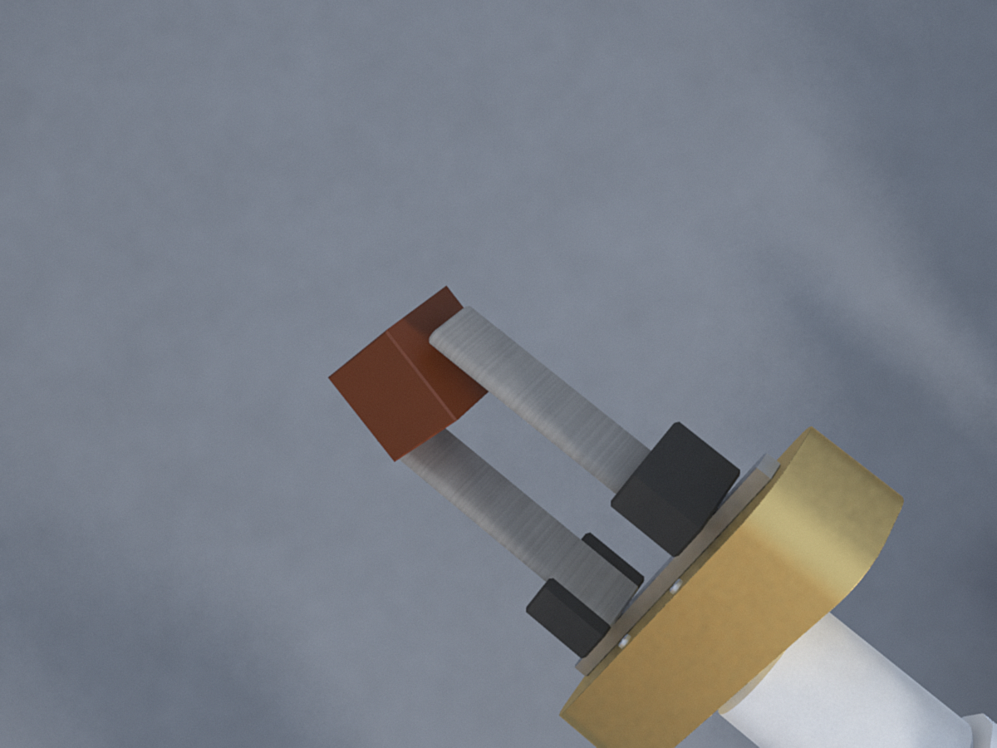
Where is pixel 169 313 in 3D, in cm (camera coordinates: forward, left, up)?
(78.3, 21.9, 4.0)

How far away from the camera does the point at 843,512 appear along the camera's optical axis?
12.81 inches

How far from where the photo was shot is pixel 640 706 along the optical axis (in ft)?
1.252

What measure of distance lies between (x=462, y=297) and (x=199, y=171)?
200 mm

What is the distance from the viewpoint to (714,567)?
338 millimetres

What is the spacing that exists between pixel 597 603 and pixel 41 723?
0.488m

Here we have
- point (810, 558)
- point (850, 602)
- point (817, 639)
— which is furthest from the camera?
point (850, 602)

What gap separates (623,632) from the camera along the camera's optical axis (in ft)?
1.311

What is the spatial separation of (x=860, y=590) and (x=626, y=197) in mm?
300

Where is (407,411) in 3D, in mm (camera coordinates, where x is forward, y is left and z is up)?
(384, 30, -12)

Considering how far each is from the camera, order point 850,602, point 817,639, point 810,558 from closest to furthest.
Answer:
point 810,558
point 817,639
point 850,602

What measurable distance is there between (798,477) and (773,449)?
45.3 cm

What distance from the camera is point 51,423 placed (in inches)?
30.29

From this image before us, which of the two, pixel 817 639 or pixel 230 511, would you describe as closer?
pixel 817 639

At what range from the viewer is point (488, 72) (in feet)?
2.676

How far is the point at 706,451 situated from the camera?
36.9 cm

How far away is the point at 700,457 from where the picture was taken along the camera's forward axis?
0.366 metres

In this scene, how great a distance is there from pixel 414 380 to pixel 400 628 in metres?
0.407

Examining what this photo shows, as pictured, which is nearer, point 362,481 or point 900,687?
point 900,687

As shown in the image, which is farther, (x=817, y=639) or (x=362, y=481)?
(x=362, y=481)

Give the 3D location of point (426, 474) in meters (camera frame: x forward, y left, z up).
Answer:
(0.403, 0.025, -0.034)

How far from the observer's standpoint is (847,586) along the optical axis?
31.9 centimetres

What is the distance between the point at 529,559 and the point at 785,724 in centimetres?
9.7
